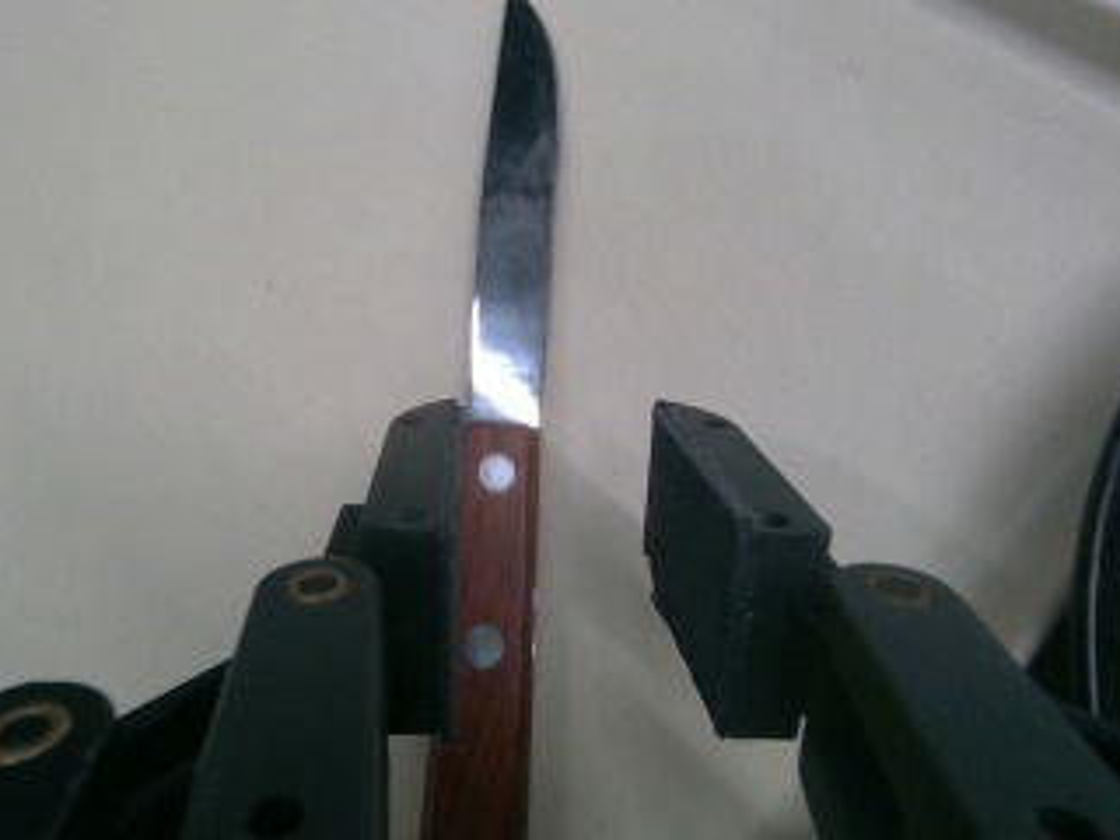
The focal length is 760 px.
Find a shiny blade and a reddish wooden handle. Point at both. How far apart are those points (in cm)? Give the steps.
Shiny blade: pixel (516, 243), depth ≈ 15.0 cm
Reddish wooden handle: pixel (484, 761), depth ≈ 9.6 cm
Offset across the image ≈ 7.8 cm
Depth offset = 15.0 − 9.6 = 5.4 cm
Straight-line distance = √(offset across the image² + depth offset²) = √(7.8² + 5.4²) = 9.5 cm
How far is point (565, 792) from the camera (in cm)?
11.7
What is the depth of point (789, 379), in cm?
13.6
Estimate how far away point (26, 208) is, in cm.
17.1
